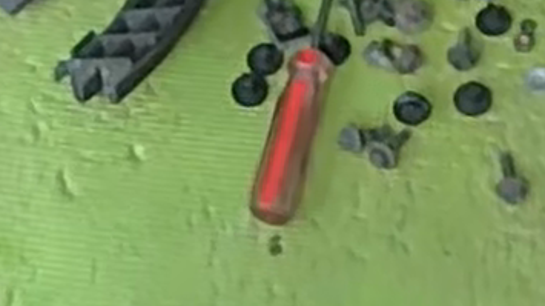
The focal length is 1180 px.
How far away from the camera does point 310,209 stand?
1.953 ft

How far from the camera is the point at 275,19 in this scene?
2.073 feet

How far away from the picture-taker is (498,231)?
0.577 metres

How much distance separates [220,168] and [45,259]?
0.323ft

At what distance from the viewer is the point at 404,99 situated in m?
0.603

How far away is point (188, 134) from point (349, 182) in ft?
0.294

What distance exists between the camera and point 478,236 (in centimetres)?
57.7

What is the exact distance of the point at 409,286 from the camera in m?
0.575

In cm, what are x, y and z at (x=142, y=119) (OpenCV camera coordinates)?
(-6.9, -1.8, 62.6)

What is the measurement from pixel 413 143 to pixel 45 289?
0.198m

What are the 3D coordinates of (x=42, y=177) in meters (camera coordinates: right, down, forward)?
(-0.119, 0.012, 0.615)

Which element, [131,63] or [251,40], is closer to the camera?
[131,63]

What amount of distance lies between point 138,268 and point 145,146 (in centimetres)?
6.5

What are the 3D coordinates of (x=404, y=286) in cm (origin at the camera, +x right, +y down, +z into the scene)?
(6.4, 6.5, 57.5)

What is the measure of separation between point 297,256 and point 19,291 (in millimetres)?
138

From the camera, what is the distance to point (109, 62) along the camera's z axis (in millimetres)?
584

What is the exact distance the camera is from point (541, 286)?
562 mm

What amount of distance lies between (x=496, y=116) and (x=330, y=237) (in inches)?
4.18

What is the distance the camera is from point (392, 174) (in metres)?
0.596
